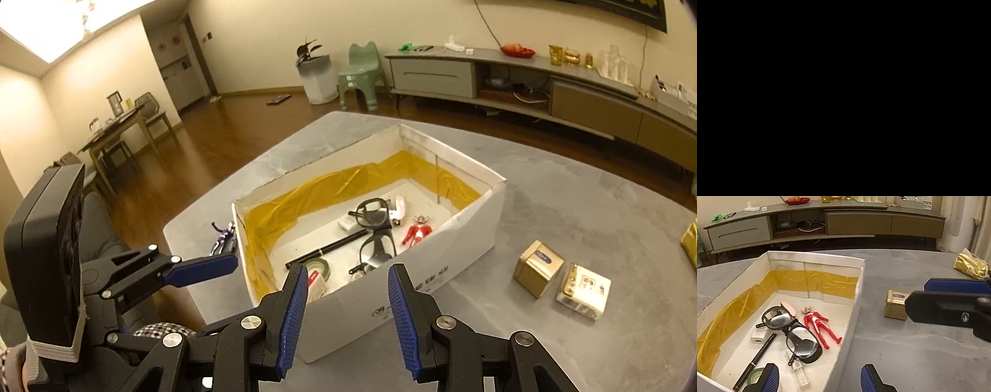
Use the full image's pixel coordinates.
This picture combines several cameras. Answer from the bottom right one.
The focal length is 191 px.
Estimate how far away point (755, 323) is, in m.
0.412
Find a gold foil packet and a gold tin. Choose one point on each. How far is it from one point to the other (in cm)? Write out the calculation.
Gold foil packet: at (971, 265), depth ~ 50.0 cm
Gold tin: at (895, 309), depth ~ 37.9 cm
Difference across the image ~ 41.9 cm
Depth difference = 50.0 - 37.9 = 12.1 cm
Straight-line distance = sqrt(difference across the image**2 + depth difference**2) = sqrt(41.9**2 + 12.1**2) = 43.6 cm
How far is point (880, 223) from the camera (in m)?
1.454
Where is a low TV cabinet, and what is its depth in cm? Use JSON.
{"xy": [826, 223], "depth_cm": 148.6}
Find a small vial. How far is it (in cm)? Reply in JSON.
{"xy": [801, 376], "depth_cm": 30.8}
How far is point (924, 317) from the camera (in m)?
0.099
